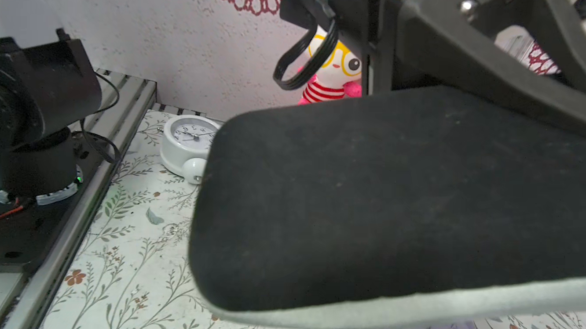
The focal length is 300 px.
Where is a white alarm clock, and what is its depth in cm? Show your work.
Position in the image: (188, 131)
Edge pixels: (175, 173), (196, 115)
Size in the image = sqrt((196 - 175)**2 + (173 - 115)**2) = 62 px
Actual size ~ 9.1 cm
Distance = focal length * actual size / size in the image = 300 * 9.1 / 62 = 44.0 cm
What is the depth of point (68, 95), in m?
0.252
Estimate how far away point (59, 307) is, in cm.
24.9
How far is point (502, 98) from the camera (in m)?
0.105
